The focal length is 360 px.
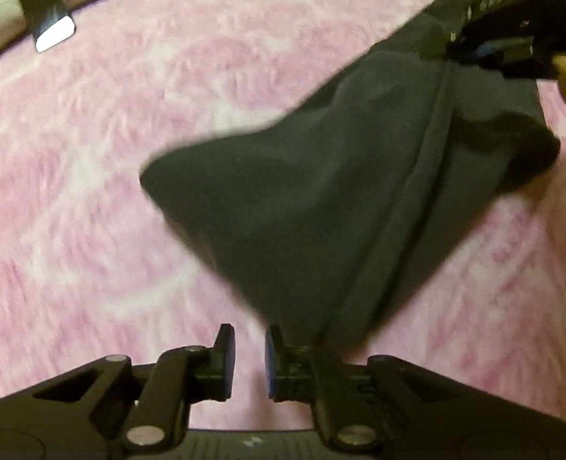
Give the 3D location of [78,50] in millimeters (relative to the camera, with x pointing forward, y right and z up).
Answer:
(423, -295, 272)

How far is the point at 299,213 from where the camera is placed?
0.249 meters

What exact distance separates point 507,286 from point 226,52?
390mm

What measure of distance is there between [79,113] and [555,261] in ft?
1.663

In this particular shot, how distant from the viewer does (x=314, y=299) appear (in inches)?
8.46

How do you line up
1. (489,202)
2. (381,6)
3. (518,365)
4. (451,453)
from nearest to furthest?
(451,453), (518,365), (489,202), (381,6)

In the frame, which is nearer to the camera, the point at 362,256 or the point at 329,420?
the point at 329,420

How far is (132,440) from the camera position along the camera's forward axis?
0.055 metres

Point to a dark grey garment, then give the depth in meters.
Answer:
(355, 189), 0.261 meters

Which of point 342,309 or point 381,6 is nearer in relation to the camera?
point 342,309

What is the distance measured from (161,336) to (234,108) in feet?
0.749

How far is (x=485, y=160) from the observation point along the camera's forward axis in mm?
281

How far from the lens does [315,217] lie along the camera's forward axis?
24.8cm

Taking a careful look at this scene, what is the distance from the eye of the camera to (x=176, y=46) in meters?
0.413

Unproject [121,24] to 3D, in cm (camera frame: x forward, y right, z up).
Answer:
(46.0, -24.5, 33.0)

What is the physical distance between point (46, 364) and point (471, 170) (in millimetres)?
372

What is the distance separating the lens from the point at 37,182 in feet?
0.961

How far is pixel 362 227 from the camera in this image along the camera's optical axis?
0.247m

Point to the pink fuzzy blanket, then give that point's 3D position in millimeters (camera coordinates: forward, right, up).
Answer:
(90,169), at (301, -179, 59)
